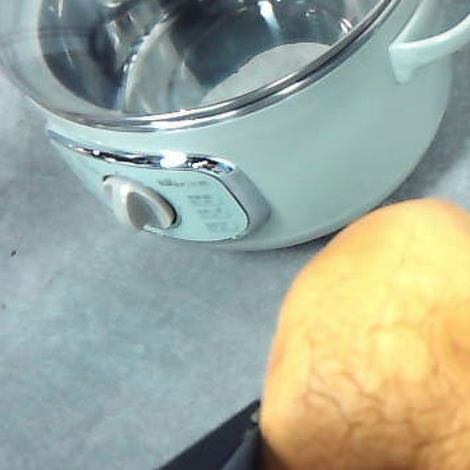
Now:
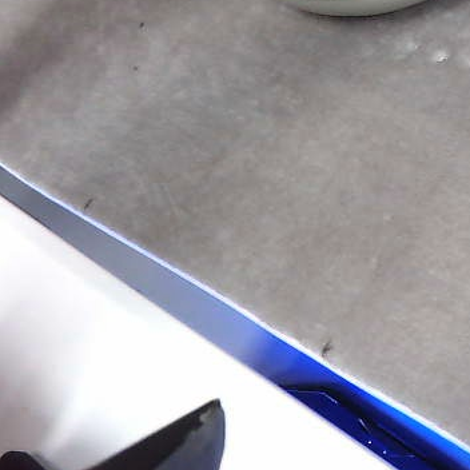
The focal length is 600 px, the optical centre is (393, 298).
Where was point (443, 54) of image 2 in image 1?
hidden
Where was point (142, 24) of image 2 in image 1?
[13, 252]
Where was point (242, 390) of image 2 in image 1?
out of view
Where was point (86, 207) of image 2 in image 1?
out of view
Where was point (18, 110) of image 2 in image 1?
out of view
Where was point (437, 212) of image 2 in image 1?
out of view
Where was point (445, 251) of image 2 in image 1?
out of view
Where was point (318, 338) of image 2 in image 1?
out of view
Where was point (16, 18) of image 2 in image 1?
out of view
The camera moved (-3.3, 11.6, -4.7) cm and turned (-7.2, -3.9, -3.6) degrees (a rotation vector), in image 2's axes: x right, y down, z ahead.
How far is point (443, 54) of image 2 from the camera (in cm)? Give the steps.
In image 1: hidden, so can't triangulate
Estimated depth ≈ 41.7 cm
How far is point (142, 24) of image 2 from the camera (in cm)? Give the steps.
In image 1: (13, 252)
Lens distortion: small
Corrected for the turn = (13, 252) rotated by (7.2, 3.9, 3.6) degrees = (67, 156)
Parallax in y = 156 - 24 = 132 px
Pixels from centre = 156 - 298 = -142 px
Depth = (focal length × move down - pixels from centre × move ahead) / parallax = (600 × 11.6 - (-142) × (-4.7)) / 132 = (6960 - 667.4) / 132 = 6292.6 / 132 = 47.7 cm
